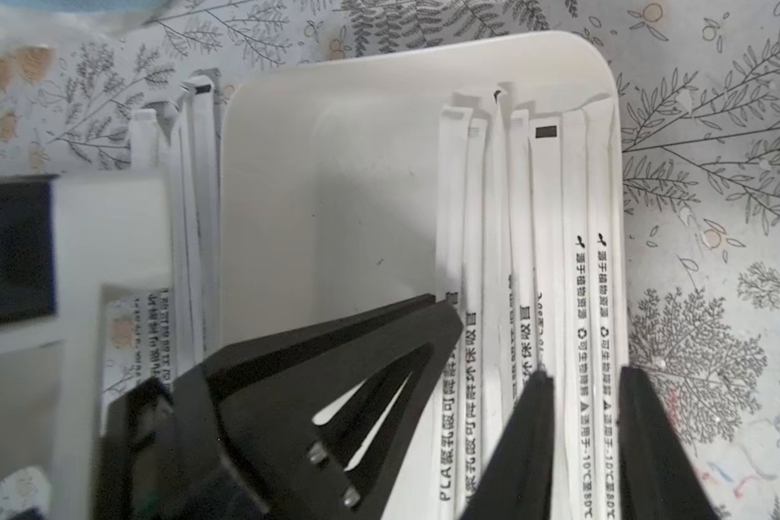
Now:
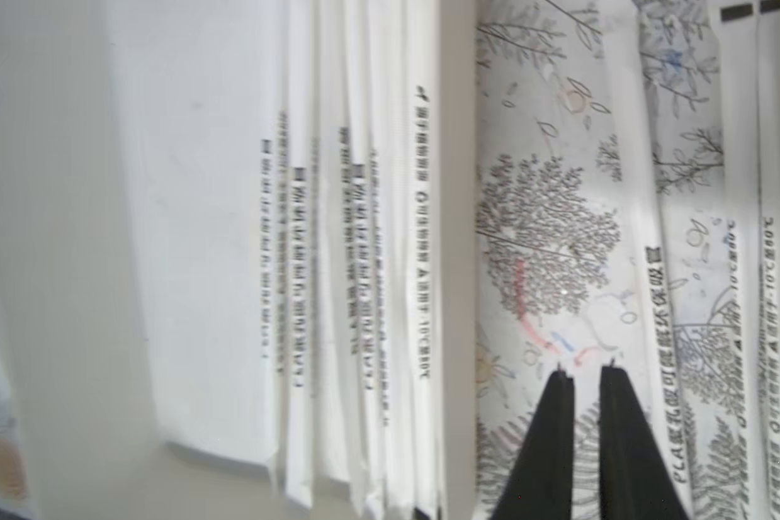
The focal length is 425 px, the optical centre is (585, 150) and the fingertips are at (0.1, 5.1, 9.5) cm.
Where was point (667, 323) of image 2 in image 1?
out of view
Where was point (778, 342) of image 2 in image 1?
out of view
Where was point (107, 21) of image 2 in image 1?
[312, 198]
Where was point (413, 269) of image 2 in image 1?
[576, 403]
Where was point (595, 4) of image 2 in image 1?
[722, 156]
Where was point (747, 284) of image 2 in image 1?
out of view
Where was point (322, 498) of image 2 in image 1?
out of view
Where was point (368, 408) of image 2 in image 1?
out of view
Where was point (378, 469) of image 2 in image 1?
out of view
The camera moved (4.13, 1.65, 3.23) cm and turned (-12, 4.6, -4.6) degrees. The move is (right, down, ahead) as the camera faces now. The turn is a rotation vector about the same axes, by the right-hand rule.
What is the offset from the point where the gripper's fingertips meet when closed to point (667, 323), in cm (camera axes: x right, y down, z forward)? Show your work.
Match in image 1: out of view, so can't triangulate
Estimated depth ≈ 16.0 cm
Right of the camera ≈ 3.1 cm
Down from the camera ≈ 6.1 cm
From the fingertips = (right, down, depth) - fingertips = (3.1, 6.1, 16.0) - (0.1, 5.1, 9.5) = (3.0, 1.0, 6.5) cm
If I closed now, would that point be between the fingertips? no
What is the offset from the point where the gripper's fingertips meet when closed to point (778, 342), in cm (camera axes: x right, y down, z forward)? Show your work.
Match in image 1: out of view, so can't triangulate
Estimated depth ≈ 14.7 cm
Right of the camera ≈ 6.7 cm
Down from the camera ≈ 6.2 cm
From the fingertips = (right, down, depth) - fingertips = (6.7, 6.2, 14.7) - (0.1, 5.1, 9.5) = (6.6, 1.1, 5.2) cm
If I closed now, would that point be between the fingertips? no
